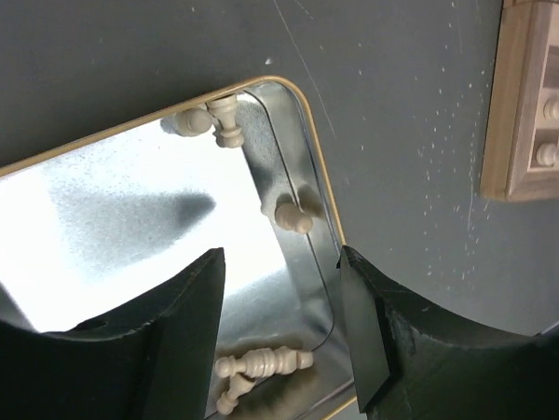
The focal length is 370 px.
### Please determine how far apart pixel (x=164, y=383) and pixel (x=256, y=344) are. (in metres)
The straight-line distance between pixel (x=164, y=383) and pixel (x=256, y=344) is 0.170 m.

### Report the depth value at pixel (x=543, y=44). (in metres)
The distance between the lens and pixel (x=543, y=44) is 0.264 m.

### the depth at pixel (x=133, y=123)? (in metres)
Along the camera's viewing axis, pixel (x=133, y=123) is 0.137 m out.

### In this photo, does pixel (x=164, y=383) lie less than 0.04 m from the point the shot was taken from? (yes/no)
No

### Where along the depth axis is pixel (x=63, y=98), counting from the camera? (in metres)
The distance between the lens and pixel (x=63, y=98) is 0.171 m.

